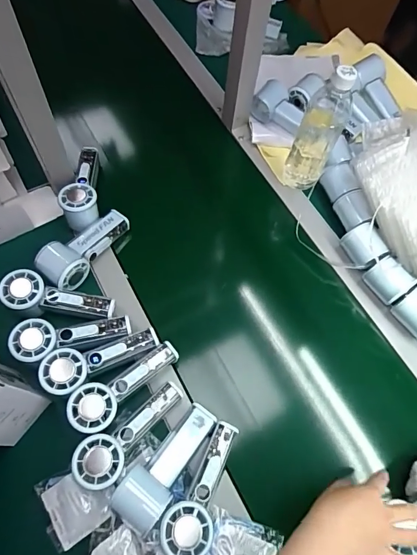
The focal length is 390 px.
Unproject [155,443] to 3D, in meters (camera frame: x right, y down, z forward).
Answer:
(-0.068, 0.215, 0.506)

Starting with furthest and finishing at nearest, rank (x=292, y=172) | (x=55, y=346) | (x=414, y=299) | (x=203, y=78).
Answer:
(x=203, y=78), (x=292, y=172), (x=414, y=299), (x=55, y=346)

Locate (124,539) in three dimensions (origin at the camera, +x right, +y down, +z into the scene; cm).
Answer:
(-9.9, 31.1, 46.4)

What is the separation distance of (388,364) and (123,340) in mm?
458

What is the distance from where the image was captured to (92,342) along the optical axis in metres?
0.524

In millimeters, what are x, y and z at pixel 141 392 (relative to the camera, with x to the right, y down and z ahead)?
(-94, 160, 542)

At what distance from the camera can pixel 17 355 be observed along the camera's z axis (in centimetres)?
48.8

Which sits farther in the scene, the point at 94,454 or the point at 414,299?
the point at 414,299

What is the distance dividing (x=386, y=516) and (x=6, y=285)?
531 mm

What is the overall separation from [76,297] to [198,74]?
0.553 metres

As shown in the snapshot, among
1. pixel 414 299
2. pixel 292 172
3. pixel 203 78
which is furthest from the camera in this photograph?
pixel 203 78

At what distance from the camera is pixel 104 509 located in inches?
18.54

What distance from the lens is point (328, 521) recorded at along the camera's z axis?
0.387 metres

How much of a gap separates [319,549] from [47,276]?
1.538 feet

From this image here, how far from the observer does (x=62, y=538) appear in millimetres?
458

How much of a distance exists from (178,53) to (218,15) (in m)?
0.127

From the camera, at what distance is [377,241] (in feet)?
1.997

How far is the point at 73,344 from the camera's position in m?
0.516

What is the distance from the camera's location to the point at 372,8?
1.113 meters

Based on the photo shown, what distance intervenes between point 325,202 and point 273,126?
0.184 m

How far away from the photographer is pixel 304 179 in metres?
0.691

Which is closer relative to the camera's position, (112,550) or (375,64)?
(112,550)

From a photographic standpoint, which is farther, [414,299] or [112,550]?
[414,299]
